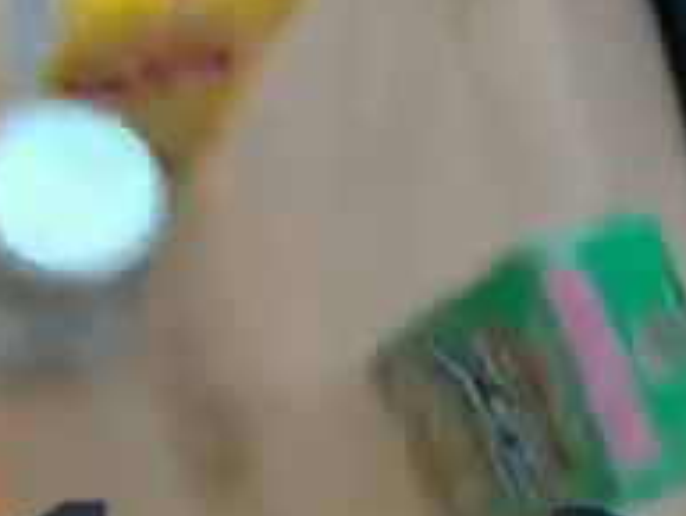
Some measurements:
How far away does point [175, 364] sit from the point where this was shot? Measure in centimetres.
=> ~38.6 centimeters
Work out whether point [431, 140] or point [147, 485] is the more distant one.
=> point [431, 140]
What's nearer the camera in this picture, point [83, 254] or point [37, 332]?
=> point [83, 254]
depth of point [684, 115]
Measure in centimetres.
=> ~49.8 centimeters
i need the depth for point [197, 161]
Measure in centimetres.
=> ~40.6 centimeters
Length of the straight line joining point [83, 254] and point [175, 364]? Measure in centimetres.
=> ~11.6 centimeters
